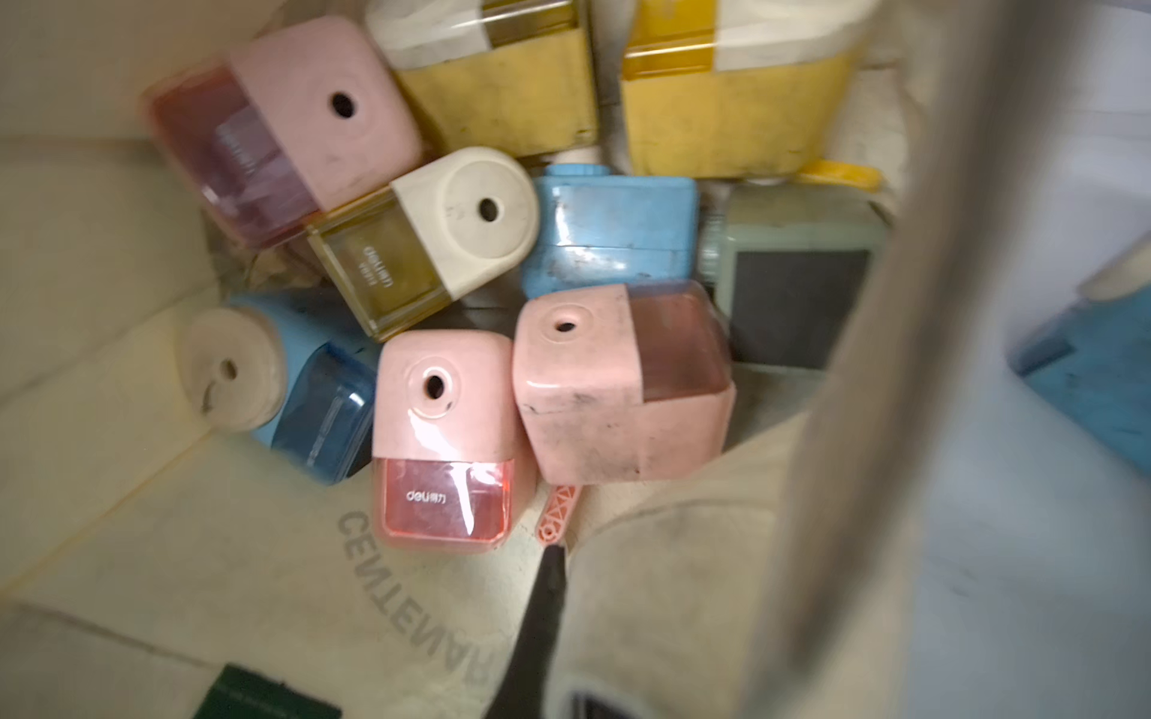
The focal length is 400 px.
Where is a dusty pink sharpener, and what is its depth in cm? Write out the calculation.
Location: (285, 128)
Edges: (190, 180), (385, 69)
Span in the image = √((385 - 190)² + (180 - 69)²) = 224 px
Actual span ≈ 6.9 cm
Distance = focal length · actual span / span in the image = 400 · 6.9 / 224 = 12.3 cm
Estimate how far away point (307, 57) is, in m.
0.127
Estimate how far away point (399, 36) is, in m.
0.131
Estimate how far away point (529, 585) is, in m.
0.178
